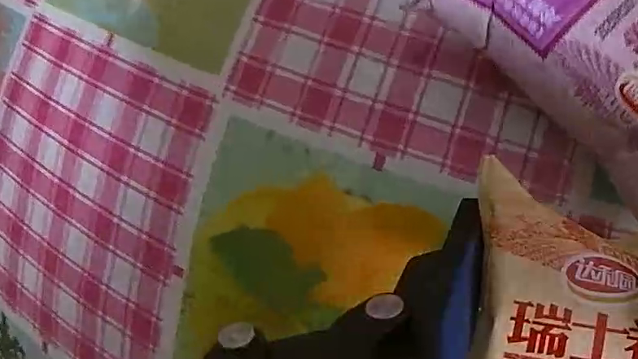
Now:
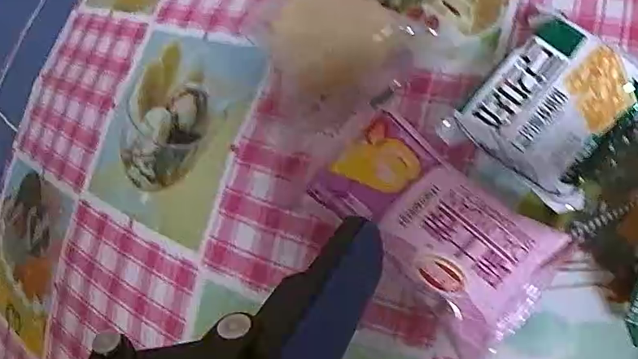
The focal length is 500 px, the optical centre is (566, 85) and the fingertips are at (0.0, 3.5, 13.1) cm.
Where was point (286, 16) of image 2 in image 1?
out of view
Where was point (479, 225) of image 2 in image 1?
out of view
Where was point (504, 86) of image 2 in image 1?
out of view
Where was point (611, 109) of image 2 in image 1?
out of view
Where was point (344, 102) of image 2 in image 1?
out of view
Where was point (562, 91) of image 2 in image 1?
out of view
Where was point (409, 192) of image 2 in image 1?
out of view
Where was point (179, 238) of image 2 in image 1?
[187, 56]
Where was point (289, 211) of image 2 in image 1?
[370, 19]
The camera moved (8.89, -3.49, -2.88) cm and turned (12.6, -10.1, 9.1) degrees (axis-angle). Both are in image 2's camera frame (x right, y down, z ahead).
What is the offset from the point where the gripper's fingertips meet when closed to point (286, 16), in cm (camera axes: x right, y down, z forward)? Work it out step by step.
Same point in image 1: out of view, so can't triangulate
Estimated depth ≈ 19.7 cm
Right of the camera ≈ -12.5 cm
Down from the camera ≈ -3.1 cm
Offset = (right, down, depth) - fingertips = (-12.5, -3.1, 19.7) - (0.0, 3.5, 13.1) = (-12.5, -6.6, 6.6) cm
If I closed now, would that point be between the fingertips? no
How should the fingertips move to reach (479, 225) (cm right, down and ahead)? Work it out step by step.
Same point in image 1: out of view, so can't triangulate
Estimated depth ≈ 16.4 cm
Right of the camera ≈ -2.9 cm
Down from the camera ≈ 4.8 cm
Offset = (right, down, depth) - fingertips = (-2.9, 4.8, 16.4) - (0.0, 3.5, 13.1) = (-2.9, 1.3, 3.3) cm
If I closed now, would that point be between the fingertips? no
